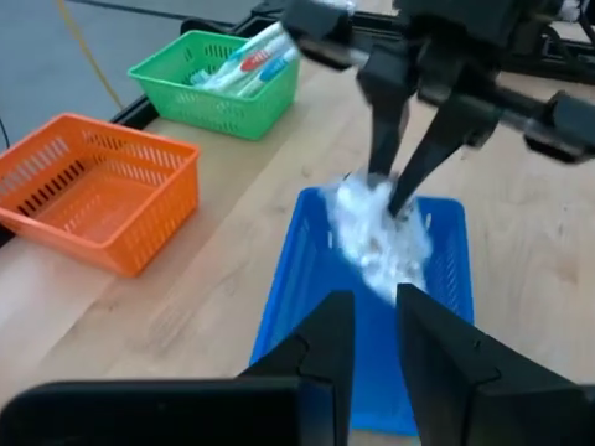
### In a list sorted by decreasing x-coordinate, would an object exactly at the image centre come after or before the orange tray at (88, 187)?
before

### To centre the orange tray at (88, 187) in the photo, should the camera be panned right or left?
left

